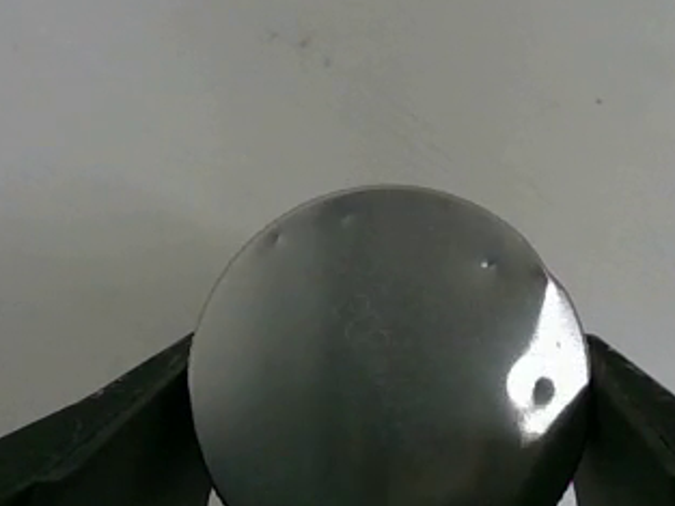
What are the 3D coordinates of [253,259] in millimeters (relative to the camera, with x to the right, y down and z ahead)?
(-11, 1, 118)

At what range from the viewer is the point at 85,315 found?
10.69 inches

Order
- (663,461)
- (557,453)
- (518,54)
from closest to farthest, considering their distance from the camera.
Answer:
(663,461) < (557,453) < (518,54)

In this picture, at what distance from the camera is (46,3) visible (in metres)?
0.294

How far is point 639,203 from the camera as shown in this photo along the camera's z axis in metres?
0.276

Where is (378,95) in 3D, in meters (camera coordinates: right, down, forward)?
(0.014, -0.053, 0.285)

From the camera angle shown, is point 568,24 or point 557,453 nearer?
point 557,453

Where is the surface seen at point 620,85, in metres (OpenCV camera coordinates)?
(0.099, -0.059, 0.285)

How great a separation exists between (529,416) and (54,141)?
217 millimetres

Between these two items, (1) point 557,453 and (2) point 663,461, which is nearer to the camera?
(2) point 663,461

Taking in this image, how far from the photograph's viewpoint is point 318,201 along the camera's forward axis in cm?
12.1

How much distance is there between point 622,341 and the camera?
267 millimetres

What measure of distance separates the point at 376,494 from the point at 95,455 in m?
0.035

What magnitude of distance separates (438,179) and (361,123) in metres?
0.032

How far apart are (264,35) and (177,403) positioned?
0.193 m

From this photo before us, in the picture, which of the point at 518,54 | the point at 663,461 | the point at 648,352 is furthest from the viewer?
the point at 518,54

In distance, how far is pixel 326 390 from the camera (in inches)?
4.39

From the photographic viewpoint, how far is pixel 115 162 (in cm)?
28.2

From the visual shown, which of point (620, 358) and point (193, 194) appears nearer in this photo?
point (620, 358)

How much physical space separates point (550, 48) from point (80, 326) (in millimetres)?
182

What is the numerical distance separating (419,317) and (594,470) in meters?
0.038

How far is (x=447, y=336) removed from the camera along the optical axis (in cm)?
11.2

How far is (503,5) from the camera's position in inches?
11.48
